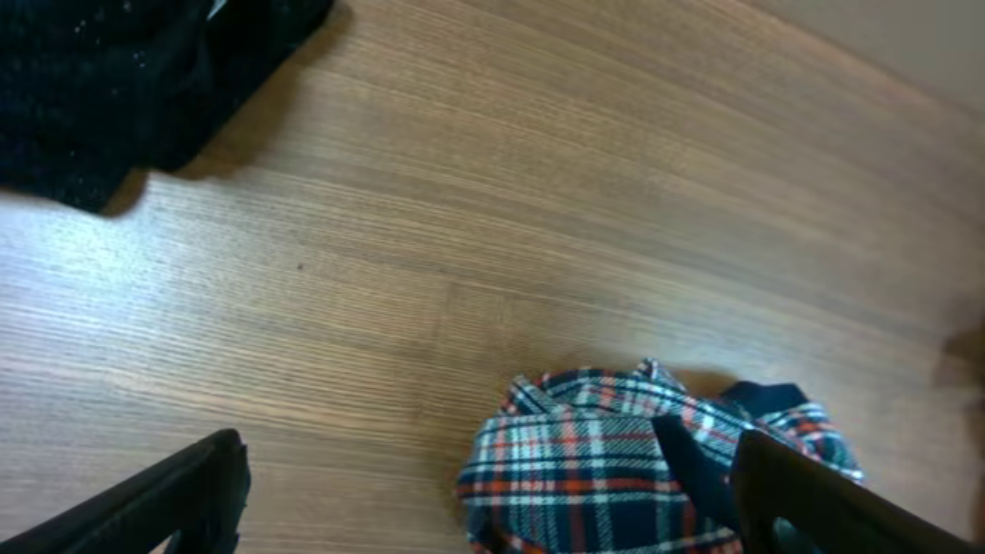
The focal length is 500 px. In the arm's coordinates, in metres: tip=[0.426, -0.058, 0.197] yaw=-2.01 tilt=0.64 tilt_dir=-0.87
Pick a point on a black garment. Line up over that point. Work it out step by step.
Black garment: at (131, 74)
Spot straight below the gripper: (385, 375)
Error right in the picture ~ -0.115 m
Error up in the picture ~ 0.129 m
Picture right, in the arm's axes = (cos(yaw), sin(yaw)) = (cos(-2.01), sin(-2.01)) = (-0.425, -0.905)
Picture up, in the arm's axes = (-sin(yaw), cos(yaw)) = (0.905, -0.425)
Move = error right * picture right + error up * picture up = -0.115 * (-0.425, -0.905) + 0.129 * (0.905, -0.425) = (0.166, 0.049) m
Target = tip + move = (0.426, -0.058) + (0.166, 0.049) = (0.592, -0.009) m
Length of the move = sqrt(0.166**2 + 0.049**2) = 0.173 m
Lined up before the move (within 0.02 m)? 0.173 >= 0.02, so no
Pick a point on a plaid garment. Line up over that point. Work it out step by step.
Plaid garment: at (570, 479)
Spot straight below the gripper: (385, 375)
Error right in the picture ~ 0.075 m
Error up in the picture ~ -0.042 m
Picture right, in the arm's axes = (cos(yaw), sin(yaw)) = (cos(-2.01), sin(-2.01)) = (-0.425, -0.905)
Picture up, in the arm's axes = (-sin(yaw), cos(yaw)) = (0.905, -0.425)
Move = error right * picture right + error up * picture up = 0.075 * (-0.425, -0.905) + (-0.042) * (0.905, -0.425) = (-0.070, -0.050) m
Target = tip + move = (0.426, -0.058) + (-0.070, -0.050) = (0.356, -0.108) m
Length of the move = sqrt((-0.070)**2 + (-0.050)**2) = 0.086 m
Lined up before the move (within 0.02 m)? 0.086 >= 0.02, so no
